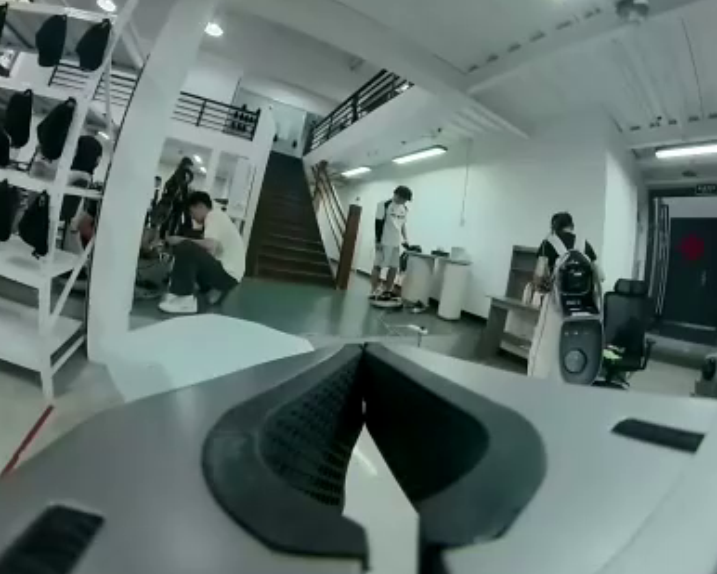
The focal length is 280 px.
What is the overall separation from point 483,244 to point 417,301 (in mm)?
1171

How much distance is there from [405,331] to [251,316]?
1419 mm

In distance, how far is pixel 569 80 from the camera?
1.777 metres

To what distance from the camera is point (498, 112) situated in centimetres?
242.1

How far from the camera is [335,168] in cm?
528.3

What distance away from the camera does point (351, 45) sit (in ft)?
5.600

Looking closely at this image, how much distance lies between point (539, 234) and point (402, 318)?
1.789 metres

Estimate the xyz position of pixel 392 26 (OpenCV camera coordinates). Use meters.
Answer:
(0.292, -2.094, 1.654)

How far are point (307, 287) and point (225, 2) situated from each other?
3.302m

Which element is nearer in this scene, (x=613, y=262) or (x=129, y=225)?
(x=129, y=225)

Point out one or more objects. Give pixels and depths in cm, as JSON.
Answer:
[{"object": "tablecloth", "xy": [197, 348], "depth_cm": 82.0}]

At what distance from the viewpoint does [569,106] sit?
2.176m

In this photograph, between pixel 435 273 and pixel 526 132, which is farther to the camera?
pixel 435 273

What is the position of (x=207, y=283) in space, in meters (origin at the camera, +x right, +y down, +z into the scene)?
(-1.141, 0.012, 2.022)

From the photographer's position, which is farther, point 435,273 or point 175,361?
point 435,273

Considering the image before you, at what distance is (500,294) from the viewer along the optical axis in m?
3.215

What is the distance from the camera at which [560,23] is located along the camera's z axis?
1175mm

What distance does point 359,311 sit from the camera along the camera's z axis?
3.209 metres
